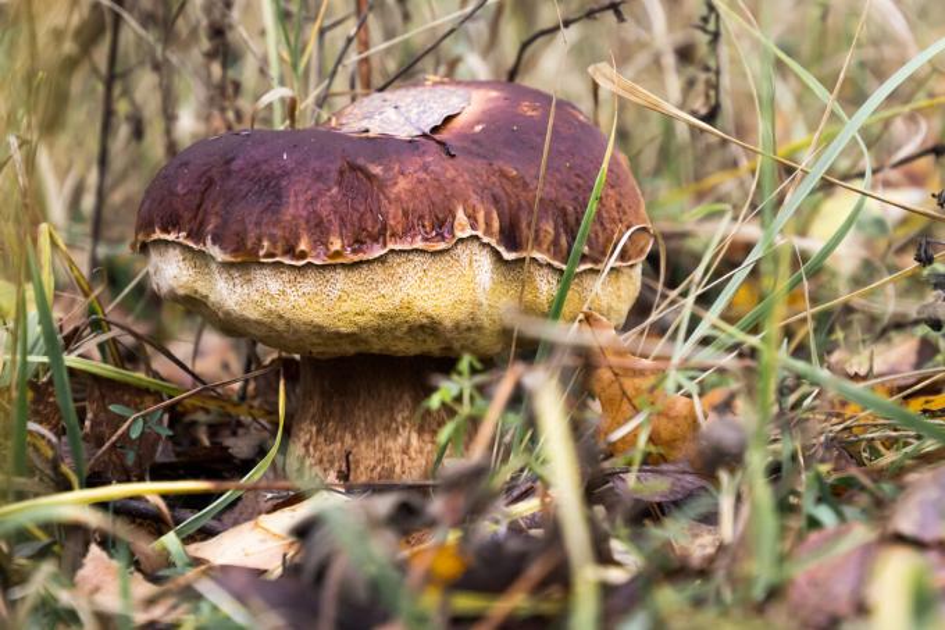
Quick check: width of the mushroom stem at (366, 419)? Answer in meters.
approximately 0.035 m

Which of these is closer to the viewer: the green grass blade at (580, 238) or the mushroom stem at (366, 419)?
the green grass blade

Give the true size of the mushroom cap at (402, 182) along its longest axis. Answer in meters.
approximately 0.121 m

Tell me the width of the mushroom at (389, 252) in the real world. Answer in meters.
approximately 0.122 m

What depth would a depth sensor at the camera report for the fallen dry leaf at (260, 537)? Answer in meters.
approximately 0.324 m

